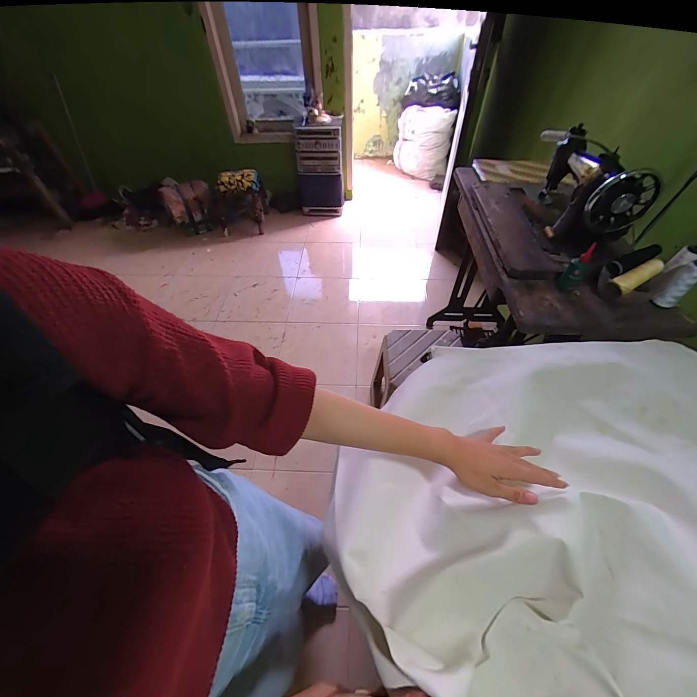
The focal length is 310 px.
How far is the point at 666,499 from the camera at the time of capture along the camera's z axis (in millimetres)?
422

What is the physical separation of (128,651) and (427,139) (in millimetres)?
2856

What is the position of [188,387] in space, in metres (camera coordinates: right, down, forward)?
(-0.119, 0.029, 0.228)

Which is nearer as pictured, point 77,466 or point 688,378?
point 77,466

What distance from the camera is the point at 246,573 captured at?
1.162 feet

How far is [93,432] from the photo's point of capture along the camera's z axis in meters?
0.18

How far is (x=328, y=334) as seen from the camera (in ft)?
5.38

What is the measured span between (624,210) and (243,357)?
869mm

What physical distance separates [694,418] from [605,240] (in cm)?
45.7

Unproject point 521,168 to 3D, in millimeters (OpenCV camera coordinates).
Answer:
(619, -641, 1101)

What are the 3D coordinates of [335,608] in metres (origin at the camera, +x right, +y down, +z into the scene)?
(-0.039, 0.783, 0.929)

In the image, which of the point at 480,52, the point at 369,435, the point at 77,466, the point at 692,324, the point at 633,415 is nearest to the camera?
the point at 77,466

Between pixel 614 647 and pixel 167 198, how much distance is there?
2.66 m

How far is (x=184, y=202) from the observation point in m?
2.09

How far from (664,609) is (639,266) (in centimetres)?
64.4

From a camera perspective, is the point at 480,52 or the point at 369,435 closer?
the point at 369,435

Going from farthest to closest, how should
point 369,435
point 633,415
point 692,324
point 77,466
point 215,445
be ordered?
point 692,324 > point 633,415 > point 369,435 > point 215,445 > point 77,466

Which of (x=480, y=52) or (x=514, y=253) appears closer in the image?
(x=514, y=253)

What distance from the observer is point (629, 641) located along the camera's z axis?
346mm

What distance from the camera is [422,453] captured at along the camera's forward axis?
394mm

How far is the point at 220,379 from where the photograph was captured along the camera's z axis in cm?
24.7

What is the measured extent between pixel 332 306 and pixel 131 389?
160.6cm

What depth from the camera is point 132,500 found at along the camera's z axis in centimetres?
17.1
